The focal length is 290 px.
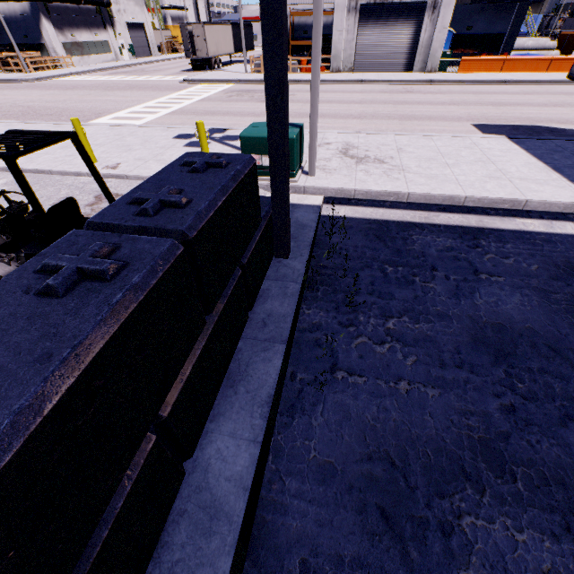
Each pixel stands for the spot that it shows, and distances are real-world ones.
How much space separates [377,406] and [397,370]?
65cm

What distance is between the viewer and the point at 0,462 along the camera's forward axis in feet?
3.58

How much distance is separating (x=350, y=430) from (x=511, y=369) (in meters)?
2.54

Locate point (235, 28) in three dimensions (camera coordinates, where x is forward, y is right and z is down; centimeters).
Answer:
(3491, -627, -3147)

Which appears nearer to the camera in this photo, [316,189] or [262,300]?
[262,300]

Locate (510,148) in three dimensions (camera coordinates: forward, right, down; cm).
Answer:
(901, 702, -435)

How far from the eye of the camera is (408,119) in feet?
43.4

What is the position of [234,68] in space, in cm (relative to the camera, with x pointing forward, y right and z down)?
(3086, -564, -2348)

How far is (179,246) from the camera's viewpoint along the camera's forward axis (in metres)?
2.16

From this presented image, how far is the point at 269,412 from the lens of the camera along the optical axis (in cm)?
315

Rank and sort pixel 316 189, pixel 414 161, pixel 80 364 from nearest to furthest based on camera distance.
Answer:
pixel 80 364, pixel 316 189, pixel 414 161

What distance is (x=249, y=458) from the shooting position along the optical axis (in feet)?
9.21

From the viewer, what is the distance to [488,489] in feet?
10.3

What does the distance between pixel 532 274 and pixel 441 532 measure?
15.7ft

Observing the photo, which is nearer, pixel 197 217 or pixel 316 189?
pixel 197 217

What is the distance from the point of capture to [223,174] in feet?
10.2

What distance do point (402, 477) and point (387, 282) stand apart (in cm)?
315

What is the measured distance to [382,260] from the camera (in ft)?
19.1

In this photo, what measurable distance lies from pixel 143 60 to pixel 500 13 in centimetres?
4562

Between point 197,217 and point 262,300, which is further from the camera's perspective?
point 262,300

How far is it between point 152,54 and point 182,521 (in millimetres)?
69912

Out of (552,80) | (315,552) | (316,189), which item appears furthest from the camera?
(552,80)

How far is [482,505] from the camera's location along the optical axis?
3031 mm
